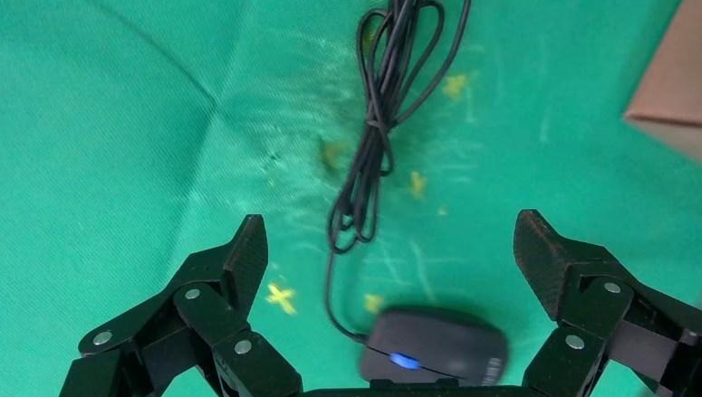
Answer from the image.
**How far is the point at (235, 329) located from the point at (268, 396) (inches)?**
0.8 in

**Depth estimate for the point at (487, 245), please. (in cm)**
25.1 cm

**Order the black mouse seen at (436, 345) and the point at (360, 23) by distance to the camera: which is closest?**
The point at (360, 23)

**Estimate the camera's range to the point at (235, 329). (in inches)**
3.4 in

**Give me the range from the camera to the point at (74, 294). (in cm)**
19.3 cm

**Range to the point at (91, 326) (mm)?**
200 mm

